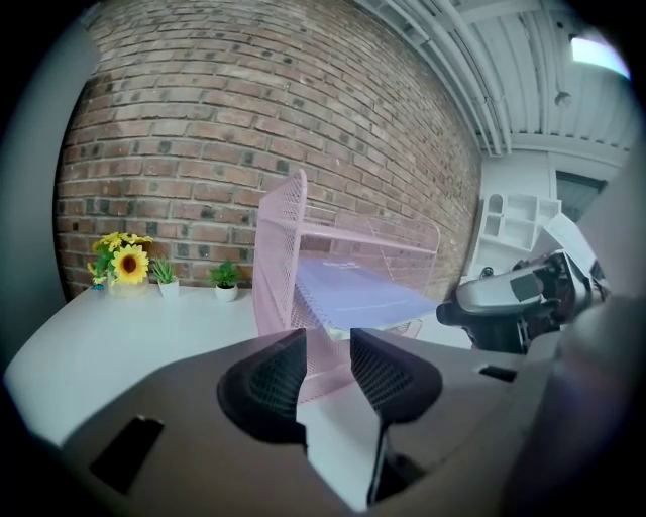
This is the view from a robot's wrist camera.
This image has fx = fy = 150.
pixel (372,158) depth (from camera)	56.0 cm
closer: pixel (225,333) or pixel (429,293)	Pixel (225,333)
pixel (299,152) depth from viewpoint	42.9 cm
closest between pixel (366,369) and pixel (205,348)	Pixel (366,369)
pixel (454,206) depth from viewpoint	107.8 cm
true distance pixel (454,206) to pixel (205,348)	173.3 cm
